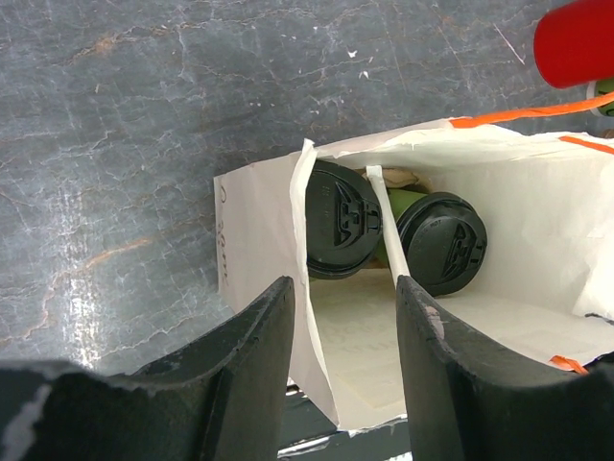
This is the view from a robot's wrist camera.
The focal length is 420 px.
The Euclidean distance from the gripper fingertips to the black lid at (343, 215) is 15.5 cm.
